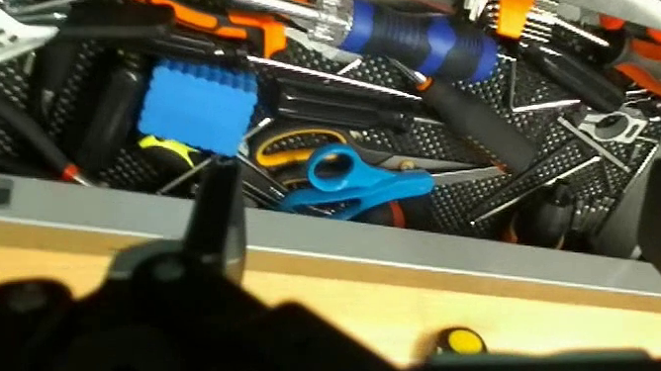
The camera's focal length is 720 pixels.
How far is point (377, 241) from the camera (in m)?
0.466
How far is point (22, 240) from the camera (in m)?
0.372
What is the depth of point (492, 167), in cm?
56.1
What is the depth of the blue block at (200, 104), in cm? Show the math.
Actual size ≈ 6.3 cm
Opposite edges: (148, 90), (250, 118)
Apparent size = √((250 − 148)² + (118 − 90)²) = 106 px
Distance from the camera = focal length × actual size ÷ apparent size = 720 × 6.3 ÷ 106 = 42.8 cm
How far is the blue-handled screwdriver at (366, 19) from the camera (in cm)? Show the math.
Actual size ≈ 3.1 cm
Opposite edges: (357, 52), (371, 1)
Apparent size = √((371 − 357)² + (52 − 1)²) = 53 px
Distance from the camera = focal length × actual size ÷ apparent size = 720 × 3.1 ÷ 53 = 42.1 cm
